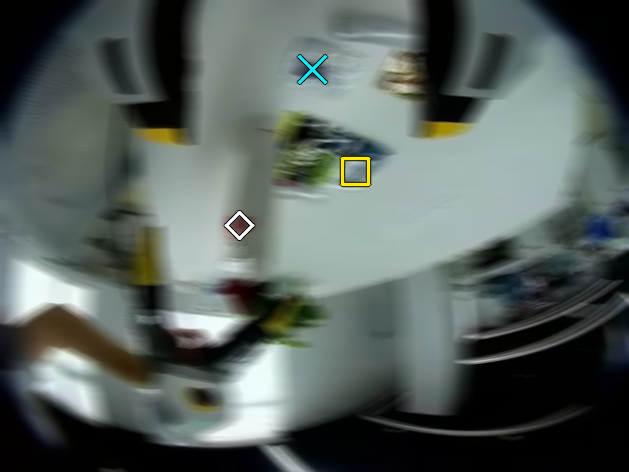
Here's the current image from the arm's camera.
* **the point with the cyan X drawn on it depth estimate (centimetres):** 16.1
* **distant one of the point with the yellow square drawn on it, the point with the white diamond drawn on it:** point with the yellow square drawn on it
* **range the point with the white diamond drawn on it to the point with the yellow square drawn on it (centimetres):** 20.3
